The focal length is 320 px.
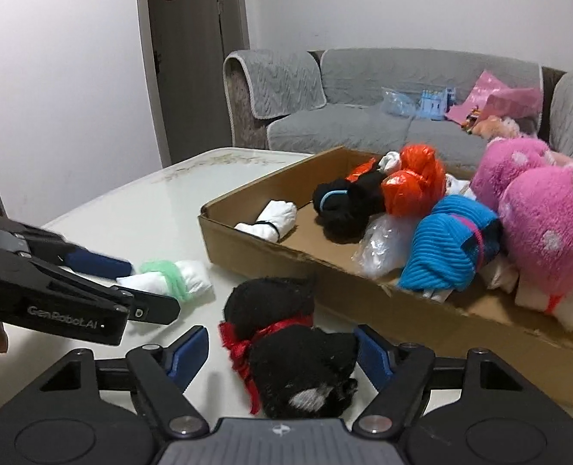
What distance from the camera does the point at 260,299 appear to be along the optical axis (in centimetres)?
12.8

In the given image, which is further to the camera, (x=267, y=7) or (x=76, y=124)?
(x=267, y=7)

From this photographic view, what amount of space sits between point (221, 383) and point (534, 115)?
4.761ft

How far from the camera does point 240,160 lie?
56.2cm

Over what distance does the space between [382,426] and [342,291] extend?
4.61 inches

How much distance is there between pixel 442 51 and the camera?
4.048ft

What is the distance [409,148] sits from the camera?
0.674 ft

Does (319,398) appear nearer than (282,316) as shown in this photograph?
Yes

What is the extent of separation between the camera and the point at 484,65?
1.126m

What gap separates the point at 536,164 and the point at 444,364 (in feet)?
0.528

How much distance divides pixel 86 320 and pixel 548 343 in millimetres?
207

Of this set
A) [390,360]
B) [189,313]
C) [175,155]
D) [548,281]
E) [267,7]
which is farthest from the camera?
[175,155]

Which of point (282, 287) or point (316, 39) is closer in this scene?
point (282, 287)

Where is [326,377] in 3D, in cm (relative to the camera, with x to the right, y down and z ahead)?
(1.4, 4.9, 10.1)

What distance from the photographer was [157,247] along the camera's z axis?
0.307 metres

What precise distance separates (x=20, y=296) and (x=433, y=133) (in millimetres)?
1194

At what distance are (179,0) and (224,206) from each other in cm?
235.9

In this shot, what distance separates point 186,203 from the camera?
0.406 metres

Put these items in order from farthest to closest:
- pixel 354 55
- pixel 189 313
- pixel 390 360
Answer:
pixel 354 55 → pixel 189 313 → pixel 390 360

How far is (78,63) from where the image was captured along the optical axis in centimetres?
102.7

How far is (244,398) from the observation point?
150 millimetres

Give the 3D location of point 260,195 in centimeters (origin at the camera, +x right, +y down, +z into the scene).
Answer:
(-2.3, -3.3, 27.9)

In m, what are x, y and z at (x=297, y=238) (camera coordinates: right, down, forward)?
(0.009, 0.005, 0.281)
